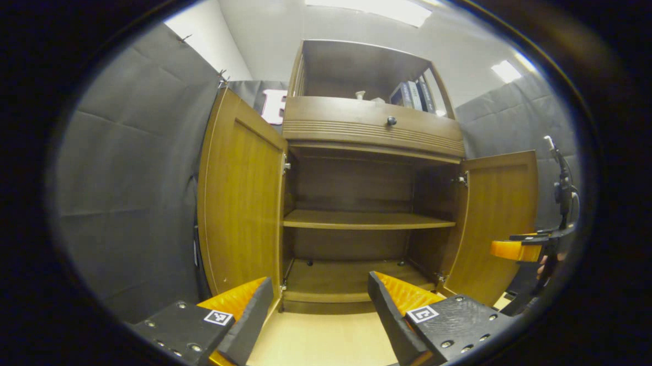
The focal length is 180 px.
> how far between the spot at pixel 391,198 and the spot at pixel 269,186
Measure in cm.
66.7 centimetres
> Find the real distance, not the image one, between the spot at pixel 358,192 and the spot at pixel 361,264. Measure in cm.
41.3 centimetres
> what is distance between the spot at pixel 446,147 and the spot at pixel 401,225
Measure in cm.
32.1 centimetres
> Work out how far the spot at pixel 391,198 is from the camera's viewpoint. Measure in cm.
85.0 centimetres
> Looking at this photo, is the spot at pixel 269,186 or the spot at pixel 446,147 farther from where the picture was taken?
the spot at pixel 446,147
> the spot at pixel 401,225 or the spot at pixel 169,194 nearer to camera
the spot at pixel 401,225
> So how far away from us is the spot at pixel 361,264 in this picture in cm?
77.0 centimetres
